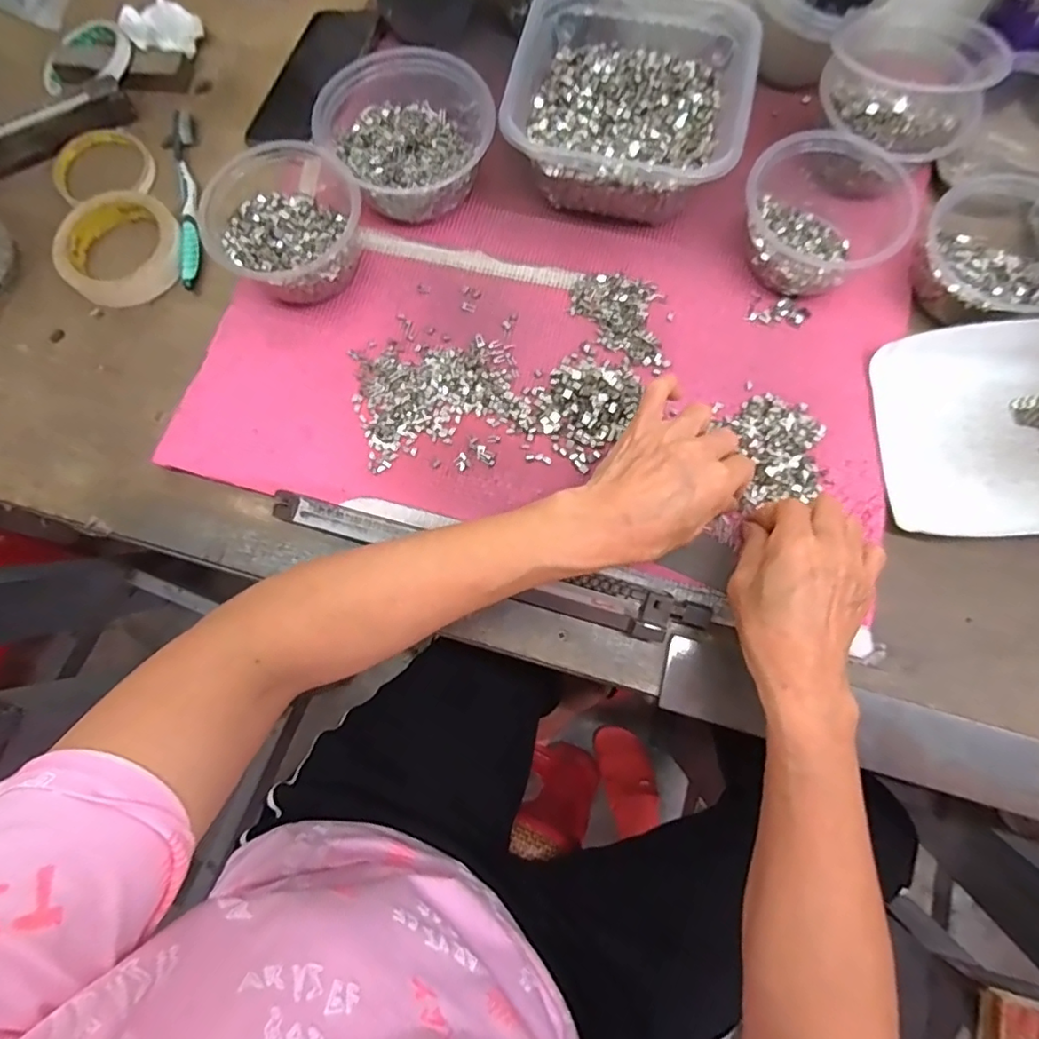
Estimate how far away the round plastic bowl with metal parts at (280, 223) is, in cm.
43.7
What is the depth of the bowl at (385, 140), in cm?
45.5
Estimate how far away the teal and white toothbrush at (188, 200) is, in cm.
48.4
